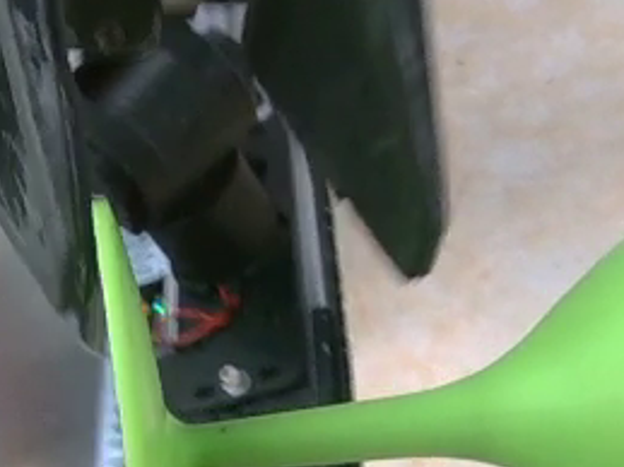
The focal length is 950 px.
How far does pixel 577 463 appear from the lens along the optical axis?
0.131 m

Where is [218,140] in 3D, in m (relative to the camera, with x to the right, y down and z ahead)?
(-0.043, -0.041, 0.429)

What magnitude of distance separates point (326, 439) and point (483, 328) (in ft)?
1.025

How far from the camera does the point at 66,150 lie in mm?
114

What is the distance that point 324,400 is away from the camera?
440 millimetres

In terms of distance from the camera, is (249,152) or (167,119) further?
(249,152)

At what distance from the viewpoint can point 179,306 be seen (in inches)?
19.76

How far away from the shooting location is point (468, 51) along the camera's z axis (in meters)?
0.562

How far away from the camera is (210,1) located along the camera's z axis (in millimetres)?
201

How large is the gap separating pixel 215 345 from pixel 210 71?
140 millimetres

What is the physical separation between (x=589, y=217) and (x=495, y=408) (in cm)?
33.5

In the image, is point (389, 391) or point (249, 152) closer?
point (389, 391)

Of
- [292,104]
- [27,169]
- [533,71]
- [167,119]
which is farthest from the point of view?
[533,71]

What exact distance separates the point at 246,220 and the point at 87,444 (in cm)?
14.2

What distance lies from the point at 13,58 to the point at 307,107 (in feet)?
0.207

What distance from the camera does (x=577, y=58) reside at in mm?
521

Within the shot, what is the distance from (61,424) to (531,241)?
256 millimetres

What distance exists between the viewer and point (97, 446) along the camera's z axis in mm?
469

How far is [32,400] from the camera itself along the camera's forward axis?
0.509m

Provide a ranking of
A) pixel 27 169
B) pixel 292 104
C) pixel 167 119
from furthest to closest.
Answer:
pixel 167 119 > pixel 292 104 > pixel 27 169

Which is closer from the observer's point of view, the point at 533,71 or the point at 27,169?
the point at 27,169

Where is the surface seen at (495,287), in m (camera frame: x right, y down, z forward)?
(0.083, 0.026, 0.445)

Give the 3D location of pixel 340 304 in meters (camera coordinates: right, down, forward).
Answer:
(0.014, 0.036, 0.478)
